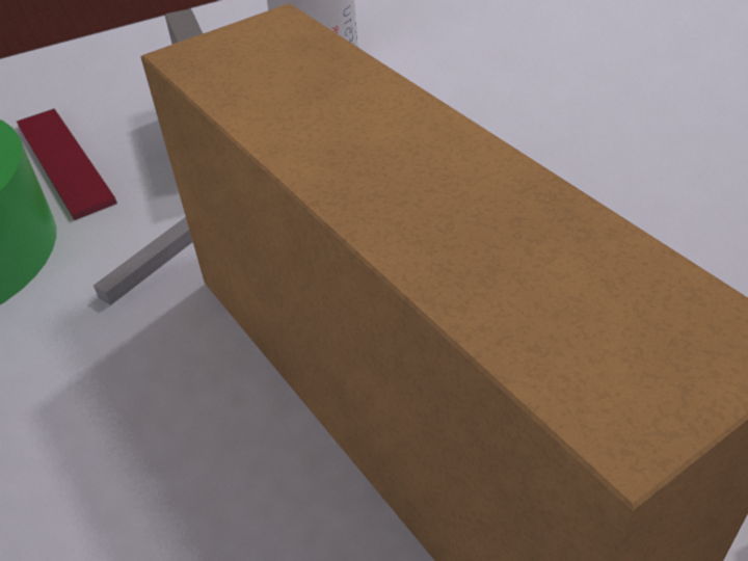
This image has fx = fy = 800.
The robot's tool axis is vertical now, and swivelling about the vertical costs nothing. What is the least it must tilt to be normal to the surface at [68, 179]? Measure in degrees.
0°

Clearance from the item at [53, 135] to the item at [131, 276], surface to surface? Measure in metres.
0.05 m

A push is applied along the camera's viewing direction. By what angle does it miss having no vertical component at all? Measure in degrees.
44°

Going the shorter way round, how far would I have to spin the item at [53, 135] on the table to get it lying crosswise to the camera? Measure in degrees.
57°

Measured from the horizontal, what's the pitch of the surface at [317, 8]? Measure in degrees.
90°

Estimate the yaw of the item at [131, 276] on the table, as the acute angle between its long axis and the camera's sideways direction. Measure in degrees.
54°

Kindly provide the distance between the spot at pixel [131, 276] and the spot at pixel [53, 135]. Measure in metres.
0.14 m

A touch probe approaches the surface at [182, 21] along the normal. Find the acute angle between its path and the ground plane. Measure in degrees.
90°

